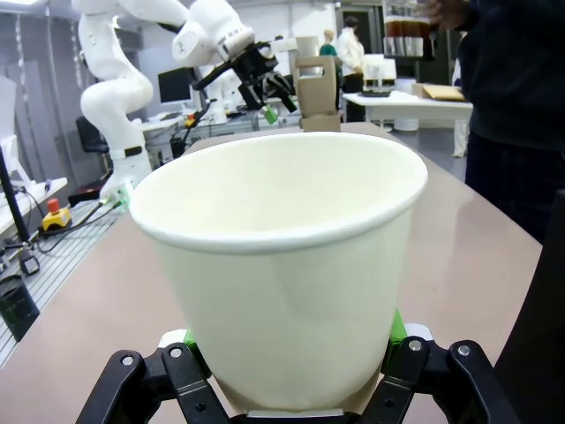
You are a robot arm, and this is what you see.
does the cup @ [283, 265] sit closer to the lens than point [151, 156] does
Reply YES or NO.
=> YES.
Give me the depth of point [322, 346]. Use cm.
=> 7.6
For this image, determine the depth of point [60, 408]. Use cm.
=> 17.7
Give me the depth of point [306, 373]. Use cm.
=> 8.1
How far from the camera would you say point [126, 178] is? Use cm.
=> 86.9
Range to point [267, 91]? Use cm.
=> 66.7
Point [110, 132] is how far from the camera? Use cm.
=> 80.0
